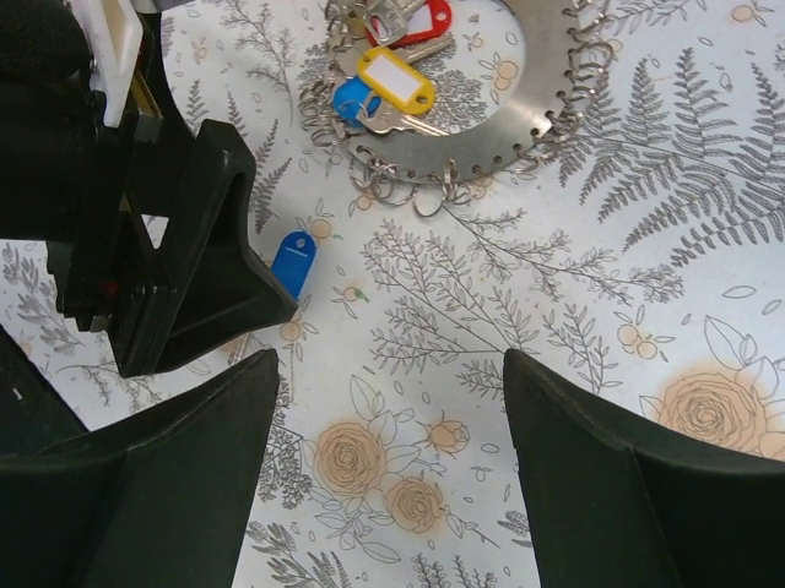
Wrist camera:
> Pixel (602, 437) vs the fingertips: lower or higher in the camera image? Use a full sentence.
In the camera image, pixel (602, 437) appears lower than the fingertips.
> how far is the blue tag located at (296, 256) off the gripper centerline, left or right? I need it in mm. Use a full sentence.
Measured left/right from the fingertips, the blue tag located at (296, 256) sits 55 millimeters to the left.
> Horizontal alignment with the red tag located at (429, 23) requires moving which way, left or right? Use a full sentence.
With respect to the fingers, the red tag located at (429, 23) is located on the right.
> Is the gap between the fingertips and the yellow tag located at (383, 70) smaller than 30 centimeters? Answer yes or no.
Yes
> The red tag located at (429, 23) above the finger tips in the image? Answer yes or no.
Yes.
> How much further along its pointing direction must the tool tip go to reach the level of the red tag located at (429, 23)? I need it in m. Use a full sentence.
The remaining forward travel before the fingers are even with the red tag located at (429, 23) is 0.211 meters.
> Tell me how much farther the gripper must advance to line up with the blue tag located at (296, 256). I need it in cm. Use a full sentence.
For the fingertips to be even with the blue tag located at (296, 256), the arm must advance 11.5 centimeters.
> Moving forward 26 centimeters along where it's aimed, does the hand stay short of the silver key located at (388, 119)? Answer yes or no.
No
